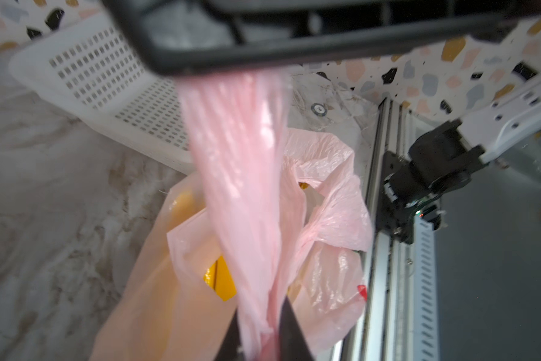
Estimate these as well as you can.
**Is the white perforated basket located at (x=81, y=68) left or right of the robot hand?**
That's left.

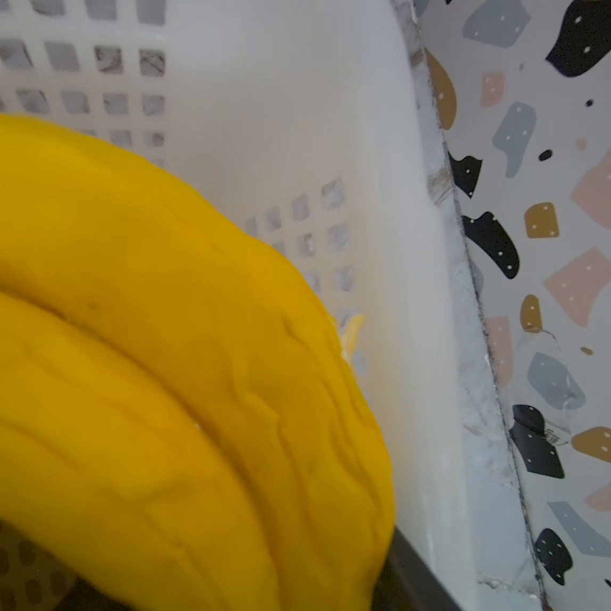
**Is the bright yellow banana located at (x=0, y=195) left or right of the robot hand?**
That's left.

